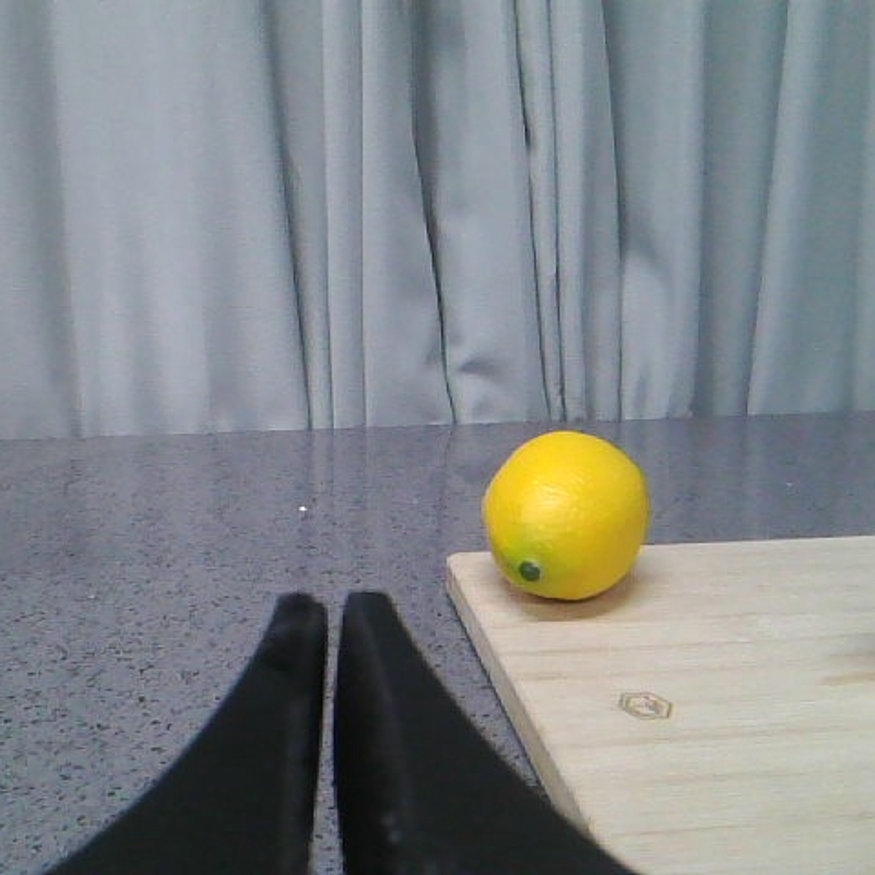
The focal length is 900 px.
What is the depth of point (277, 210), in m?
0.736
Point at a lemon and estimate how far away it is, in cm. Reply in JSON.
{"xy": [566, 516], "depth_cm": 35.9}
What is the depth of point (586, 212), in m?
0.739
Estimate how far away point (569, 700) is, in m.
0.311
